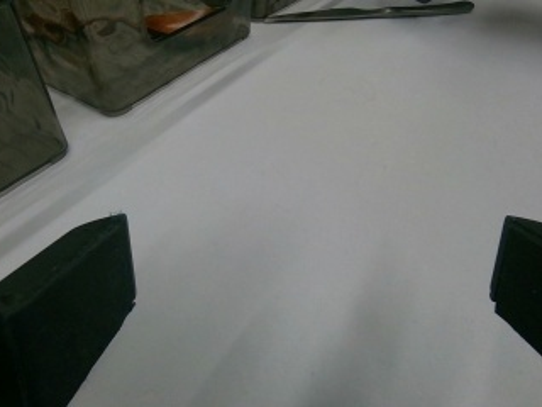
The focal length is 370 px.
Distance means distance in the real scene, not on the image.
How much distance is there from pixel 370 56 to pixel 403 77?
36 millimetres

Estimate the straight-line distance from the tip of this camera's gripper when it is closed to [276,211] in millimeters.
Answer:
67

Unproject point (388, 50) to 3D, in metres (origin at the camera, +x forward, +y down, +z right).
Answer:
(0.306, -0.129, 0.099)

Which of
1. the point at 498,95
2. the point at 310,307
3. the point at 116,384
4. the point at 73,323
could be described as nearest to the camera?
the point at 73,323

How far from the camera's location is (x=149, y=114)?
225 millimetres

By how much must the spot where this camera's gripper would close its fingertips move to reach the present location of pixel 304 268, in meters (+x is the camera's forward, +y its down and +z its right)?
(0.045, 0.021, 0.002)

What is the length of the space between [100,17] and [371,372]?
0.659 ft

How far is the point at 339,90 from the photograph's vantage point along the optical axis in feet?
0.846

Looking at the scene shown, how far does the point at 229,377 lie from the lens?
0.418 feet

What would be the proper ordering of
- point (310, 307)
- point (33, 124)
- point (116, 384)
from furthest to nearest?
point (33, 124) > point (310, 307) > point (116, 384)

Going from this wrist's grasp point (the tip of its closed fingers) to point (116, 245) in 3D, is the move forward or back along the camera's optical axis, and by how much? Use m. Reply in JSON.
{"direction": "back", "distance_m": 0.034}

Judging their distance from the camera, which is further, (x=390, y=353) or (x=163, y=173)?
(x=163, y=173)

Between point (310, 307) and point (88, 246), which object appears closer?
point (88, 246)

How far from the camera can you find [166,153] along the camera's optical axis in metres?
0.203

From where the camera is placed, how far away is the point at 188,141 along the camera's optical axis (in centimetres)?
21.1

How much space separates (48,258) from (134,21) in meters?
0.173

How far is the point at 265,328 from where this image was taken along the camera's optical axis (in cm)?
14.0

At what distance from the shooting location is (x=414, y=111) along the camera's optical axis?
248 mm

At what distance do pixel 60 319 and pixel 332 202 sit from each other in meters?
0.143

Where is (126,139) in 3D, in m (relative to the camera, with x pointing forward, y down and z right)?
(0.208, -0.036, -0.081)

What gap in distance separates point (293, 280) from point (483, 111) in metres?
0.197

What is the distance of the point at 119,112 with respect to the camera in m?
0.219

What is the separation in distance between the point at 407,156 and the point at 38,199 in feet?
0.643

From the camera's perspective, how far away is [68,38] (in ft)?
0.626

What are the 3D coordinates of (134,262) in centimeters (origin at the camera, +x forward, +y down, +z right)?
(15.6, 2.5, -5.7)

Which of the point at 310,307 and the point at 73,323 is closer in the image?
the point at 73,323

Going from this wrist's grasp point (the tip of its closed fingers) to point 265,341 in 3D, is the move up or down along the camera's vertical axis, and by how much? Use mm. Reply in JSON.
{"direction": "down", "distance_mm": 44}
